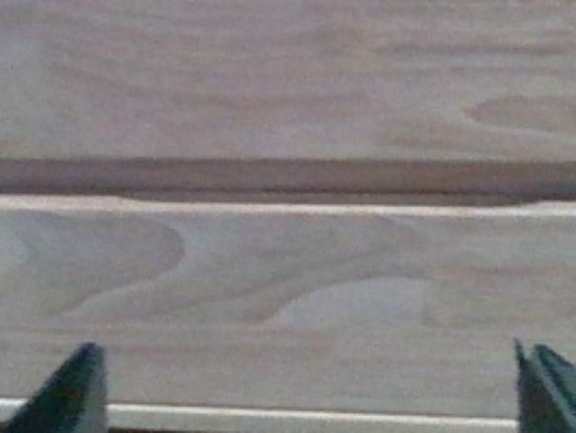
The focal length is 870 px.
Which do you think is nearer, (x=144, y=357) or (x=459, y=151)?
(x=459, y=151)

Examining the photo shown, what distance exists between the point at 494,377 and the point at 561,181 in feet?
0.383

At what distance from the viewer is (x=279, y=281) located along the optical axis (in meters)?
0.417

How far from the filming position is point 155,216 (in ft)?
1.306

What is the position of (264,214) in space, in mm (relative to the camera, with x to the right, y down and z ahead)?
(-11, -1, 394)

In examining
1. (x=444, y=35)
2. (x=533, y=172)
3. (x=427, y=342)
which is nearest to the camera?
(x=444, y=35)

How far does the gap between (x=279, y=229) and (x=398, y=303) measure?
0.071 meters

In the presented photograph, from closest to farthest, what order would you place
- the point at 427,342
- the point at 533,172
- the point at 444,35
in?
the point at 444,35, the point at 533,172, the point at 427,342

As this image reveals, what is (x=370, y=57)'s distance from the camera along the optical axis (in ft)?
1.118

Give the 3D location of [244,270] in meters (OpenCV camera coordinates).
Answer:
(-0.021, 0.026, 0.414)

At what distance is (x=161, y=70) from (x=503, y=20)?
0.441 feet

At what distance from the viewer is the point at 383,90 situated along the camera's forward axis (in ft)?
1.146

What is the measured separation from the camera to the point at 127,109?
0.361 m

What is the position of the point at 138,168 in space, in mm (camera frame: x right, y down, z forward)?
(-68, -22, 388)

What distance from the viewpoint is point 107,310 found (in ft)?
1.423

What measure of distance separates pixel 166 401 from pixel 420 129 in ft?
0.701

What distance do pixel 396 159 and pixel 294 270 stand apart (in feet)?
0.245

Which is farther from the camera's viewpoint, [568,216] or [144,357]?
[144,357]

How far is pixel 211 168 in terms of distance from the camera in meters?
0.387

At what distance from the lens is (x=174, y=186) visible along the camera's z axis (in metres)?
0.396

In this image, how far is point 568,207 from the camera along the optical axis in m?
0.387

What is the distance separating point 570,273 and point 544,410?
32.7 centimetres

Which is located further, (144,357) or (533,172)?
(144,357)
